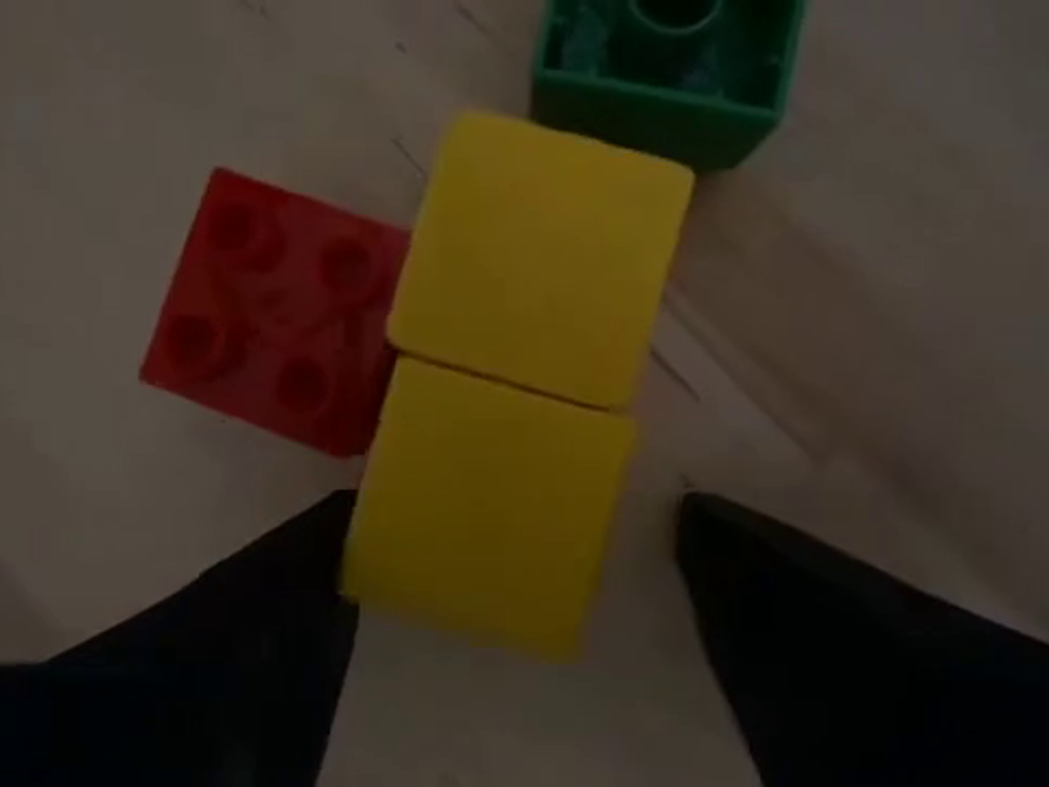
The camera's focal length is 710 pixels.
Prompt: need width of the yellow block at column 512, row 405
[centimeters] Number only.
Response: 2.8

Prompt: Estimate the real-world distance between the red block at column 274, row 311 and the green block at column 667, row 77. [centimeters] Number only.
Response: 5.9

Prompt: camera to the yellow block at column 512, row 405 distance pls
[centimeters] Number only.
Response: 7.9

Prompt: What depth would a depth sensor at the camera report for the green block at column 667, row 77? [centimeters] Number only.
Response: 9.0

